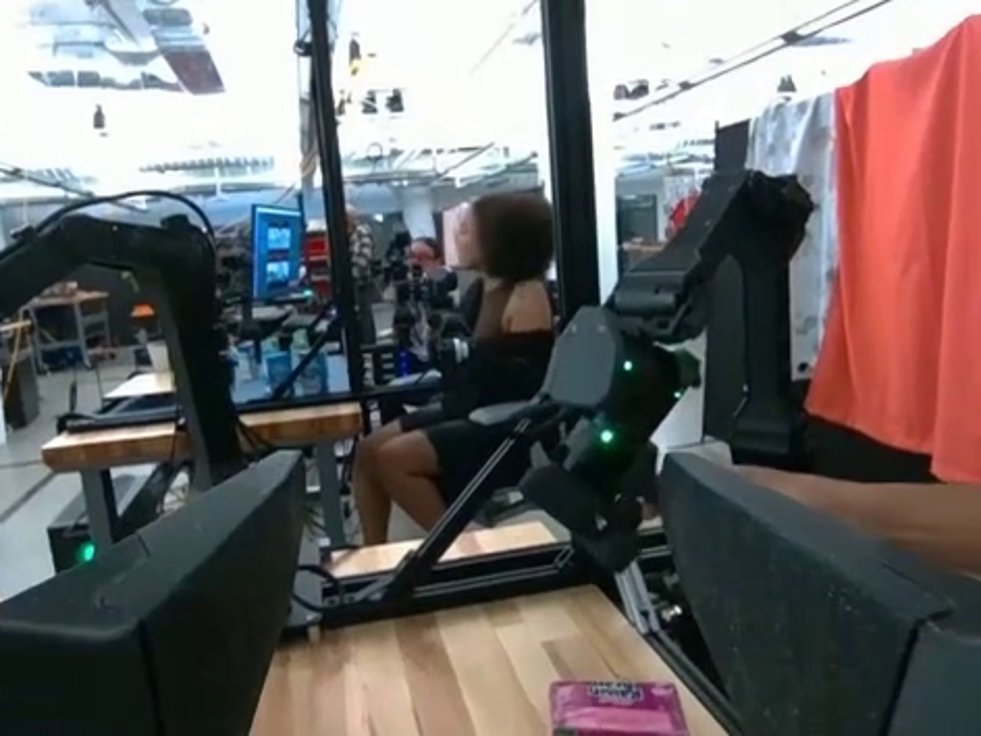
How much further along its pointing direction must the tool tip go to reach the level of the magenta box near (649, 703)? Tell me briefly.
Around 7.4in forward.
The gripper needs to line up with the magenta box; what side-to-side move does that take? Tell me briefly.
Just about 4.3in right.
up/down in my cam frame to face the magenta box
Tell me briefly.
Down, in the image.
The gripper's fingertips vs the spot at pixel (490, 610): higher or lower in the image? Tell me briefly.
In the image, the gripper's fingertips appear higher than the spot at pixel (490, 610).
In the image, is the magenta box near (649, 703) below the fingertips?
Yes.
